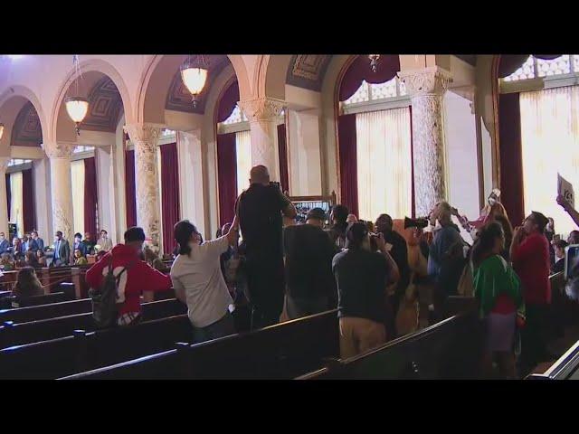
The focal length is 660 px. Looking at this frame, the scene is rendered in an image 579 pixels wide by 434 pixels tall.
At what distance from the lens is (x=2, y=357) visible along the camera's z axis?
13.5 feet

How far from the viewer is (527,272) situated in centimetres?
540

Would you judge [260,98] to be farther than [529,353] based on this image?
Yes

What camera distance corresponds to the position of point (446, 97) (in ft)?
40.2

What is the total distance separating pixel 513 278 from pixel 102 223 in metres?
16.4

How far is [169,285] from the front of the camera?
181 inches

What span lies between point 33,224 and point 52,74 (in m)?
6.85

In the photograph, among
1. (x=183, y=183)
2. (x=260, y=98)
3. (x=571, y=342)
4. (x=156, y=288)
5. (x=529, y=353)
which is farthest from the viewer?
(x=183, y=183)

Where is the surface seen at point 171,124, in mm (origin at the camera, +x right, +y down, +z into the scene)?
(-2763, -2171, 15352)

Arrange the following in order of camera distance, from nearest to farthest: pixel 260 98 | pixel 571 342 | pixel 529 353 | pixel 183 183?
pixel 529 353 < pixel 571 342 < pixel 260 98 < pixel 183 183

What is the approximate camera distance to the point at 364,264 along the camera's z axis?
426 cm

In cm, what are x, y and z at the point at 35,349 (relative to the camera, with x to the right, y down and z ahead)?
(-164, 86, 424)

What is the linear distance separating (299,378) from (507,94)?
34.6 ft

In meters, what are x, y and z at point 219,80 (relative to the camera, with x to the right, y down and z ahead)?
(-1.70, -3.32, 15.87)

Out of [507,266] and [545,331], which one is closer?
[507,266]

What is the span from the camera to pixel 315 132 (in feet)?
46.2

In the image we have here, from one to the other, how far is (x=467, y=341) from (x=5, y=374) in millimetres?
3122

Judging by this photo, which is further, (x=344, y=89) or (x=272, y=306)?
(x=344, y=89)

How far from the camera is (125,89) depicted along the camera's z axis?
13891 mm

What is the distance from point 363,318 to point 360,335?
12 centimetres

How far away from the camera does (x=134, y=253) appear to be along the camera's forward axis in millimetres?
4523

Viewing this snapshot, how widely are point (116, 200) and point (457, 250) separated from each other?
15046mm

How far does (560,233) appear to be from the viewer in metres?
11.5
